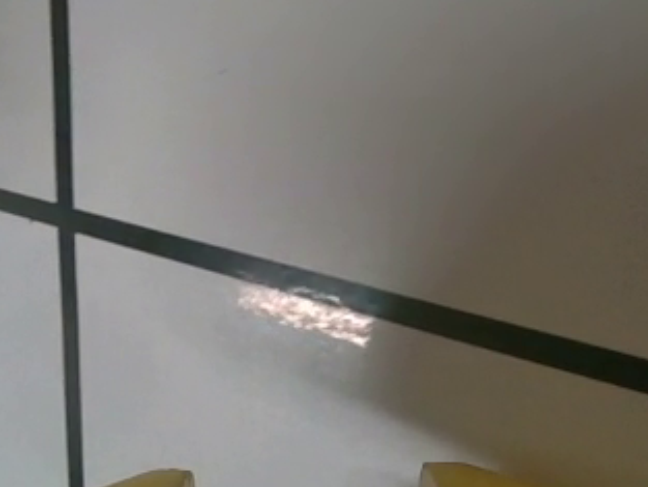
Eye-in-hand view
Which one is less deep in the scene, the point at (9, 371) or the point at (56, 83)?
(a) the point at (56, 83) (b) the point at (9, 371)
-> a
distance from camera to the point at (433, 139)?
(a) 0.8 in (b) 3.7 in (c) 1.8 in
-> b
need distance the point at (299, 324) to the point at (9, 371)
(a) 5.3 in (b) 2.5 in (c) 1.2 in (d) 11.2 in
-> b
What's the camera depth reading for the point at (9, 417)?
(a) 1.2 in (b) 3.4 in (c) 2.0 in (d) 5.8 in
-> d
